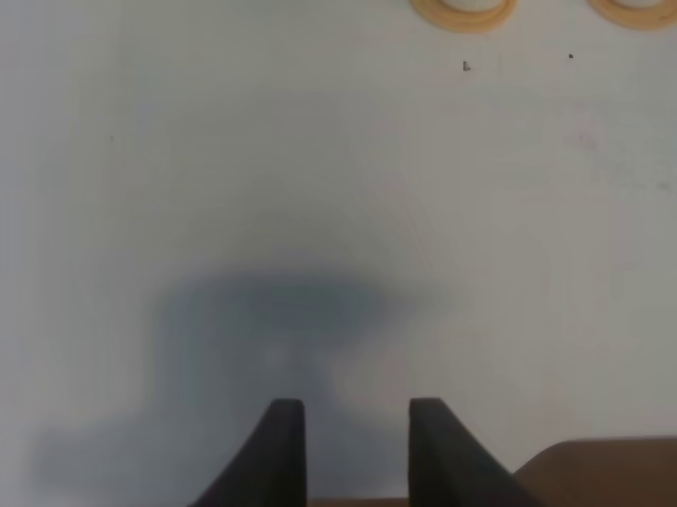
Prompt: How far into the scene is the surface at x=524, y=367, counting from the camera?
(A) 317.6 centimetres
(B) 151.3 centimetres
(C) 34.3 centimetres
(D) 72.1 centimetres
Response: (C) 34.3 centimetres

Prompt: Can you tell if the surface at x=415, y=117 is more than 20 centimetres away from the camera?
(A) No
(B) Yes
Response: (B) Yes

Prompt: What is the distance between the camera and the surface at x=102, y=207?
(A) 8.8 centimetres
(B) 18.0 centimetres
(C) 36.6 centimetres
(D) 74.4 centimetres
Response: (C) 36.6 centimetres

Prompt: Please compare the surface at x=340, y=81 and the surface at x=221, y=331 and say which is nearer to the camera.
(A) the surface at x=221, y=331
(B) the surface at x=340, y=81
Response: (A) the surface at x=221, y=331

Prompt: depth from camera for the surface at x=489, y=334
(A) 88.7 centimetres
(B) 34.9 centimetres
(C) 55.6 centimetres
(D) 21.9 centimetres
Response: (B) 34.9 centimetres

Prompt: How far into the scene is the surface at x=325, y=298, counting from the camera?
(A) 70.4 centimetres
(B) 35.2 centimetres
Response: (B) 35.2 centimetres

